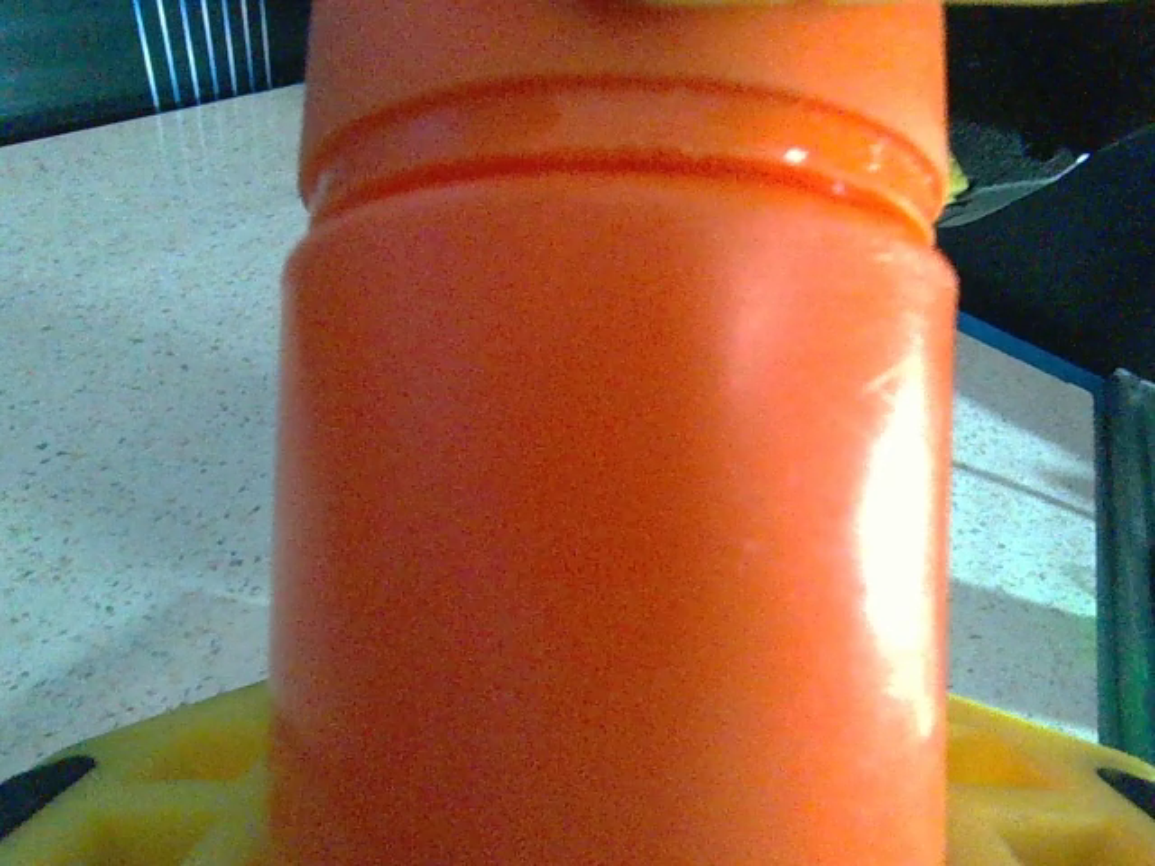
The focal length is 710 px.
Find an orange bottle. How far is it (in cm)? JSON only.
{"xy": [610, 596], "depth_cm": 4.5}
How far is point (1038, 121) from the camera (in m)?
0.099
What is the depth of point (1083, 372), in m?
0.575
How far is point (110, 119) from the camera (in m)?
0.528
